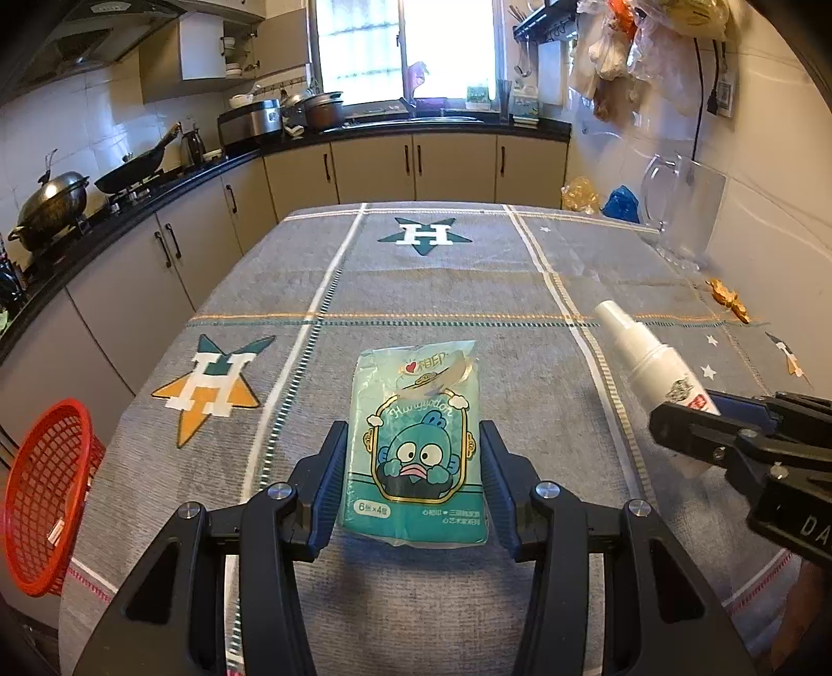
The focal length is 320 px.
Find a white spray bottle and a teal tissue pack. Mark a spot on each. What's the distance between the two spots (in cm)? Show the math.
White spray bottle: at (650, 359), depth ≈ 11.4 cm
Teal tissue pack: at (416, 447), depth ≈ 10.6 cm
Offset across the image ≈ 10.9 cm
Depth offset = 11.4 − 10.6 = 0.8 cm
Total distance = √(offset across the image² + depth offset²) = √(10.9² + 0.8²) = 10.9 cm
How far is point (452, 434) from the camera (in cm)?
10.8
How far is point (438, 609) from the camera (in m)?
0.10
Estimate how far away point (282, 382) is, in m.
0.19
